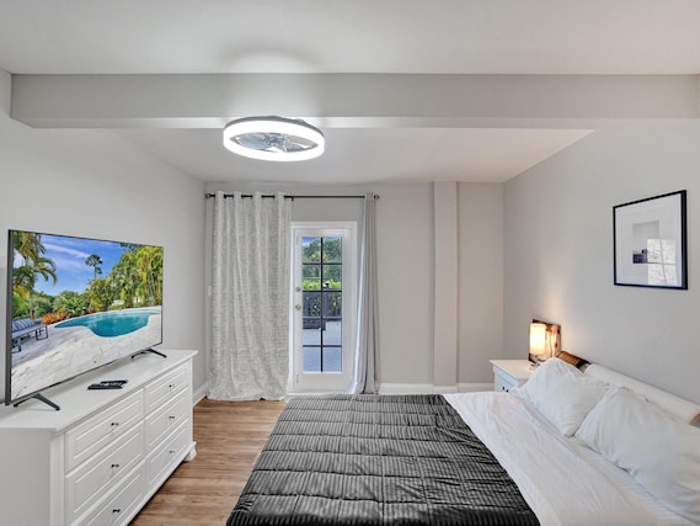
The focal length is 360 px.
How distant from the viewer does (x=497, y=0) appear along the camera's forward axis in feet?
4.43

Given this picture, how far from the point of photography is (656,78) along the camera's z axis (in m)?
1.86

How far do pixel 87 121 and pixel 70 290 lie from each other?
0.93 m

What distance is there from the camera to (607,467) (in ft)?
5.48

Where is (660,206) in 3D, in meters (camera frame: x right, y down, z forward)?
(1.78, -0.32, 2.02)

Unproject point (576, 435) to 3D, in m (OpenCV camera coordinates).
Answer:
(1.25, 0.95, 1.95)

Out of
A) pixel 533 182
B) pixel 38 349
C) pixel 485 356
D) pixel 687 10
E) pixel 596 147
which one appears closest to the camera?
pixel 687 10

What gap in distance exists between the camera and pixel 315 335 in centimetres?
435

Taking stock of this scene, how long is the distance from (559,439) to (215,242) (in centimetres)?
372

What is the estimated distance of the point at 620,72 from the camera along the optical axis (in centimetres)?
184

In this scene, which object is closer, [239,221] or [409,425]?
[409,425]

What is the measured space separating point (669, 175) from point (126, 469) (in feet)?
11.6

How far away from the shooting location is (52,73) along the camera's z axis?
1.94 metres

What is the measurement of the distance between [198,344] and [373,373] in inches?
79.8

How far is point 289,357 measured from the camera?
4295mm

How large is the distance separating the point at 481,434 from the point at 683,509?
2.82ft

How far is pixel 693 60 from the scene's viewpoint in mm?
1725

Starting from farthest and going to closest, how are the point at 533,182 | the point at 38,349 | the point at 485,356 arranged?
the point at 485,356
the point at 533,182
the point at 38,349

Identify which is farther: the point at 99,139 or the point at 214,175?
the point at 214,175

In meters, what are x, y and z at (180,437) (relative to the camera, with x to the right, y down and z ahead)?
(-1.29, 1.32, 2.75)

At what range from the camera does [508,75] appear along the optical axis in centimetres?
190

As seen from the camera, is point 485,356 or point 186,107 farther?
point 485,356

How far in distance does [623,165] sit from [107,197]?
3579mm
